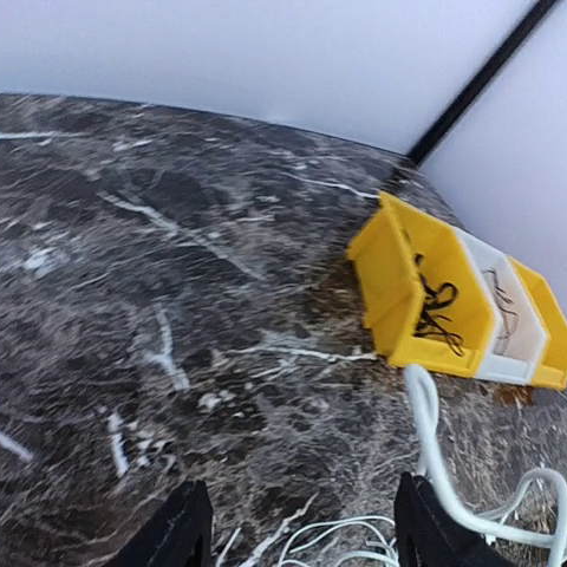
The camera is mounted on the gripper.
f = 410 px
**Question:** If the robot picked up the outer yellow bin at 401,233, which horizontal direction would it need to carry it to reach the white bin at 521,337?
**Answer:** Right.

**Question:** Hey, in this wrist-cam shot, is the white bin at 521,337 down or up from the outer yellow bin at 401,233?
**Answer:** Down.

